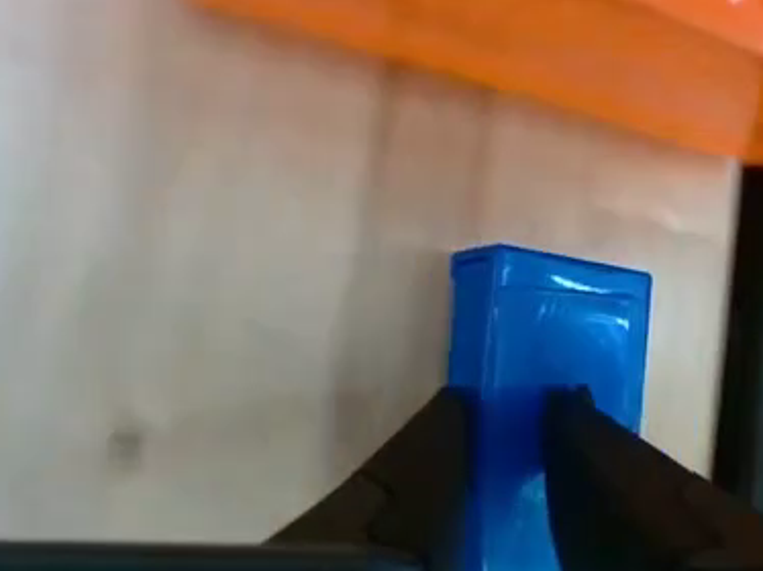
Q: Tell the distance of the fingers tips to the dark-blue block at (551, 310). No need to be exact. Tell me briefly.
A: Measured from the fingertips, the dark-blue block at (551, 310) is 2cm away.
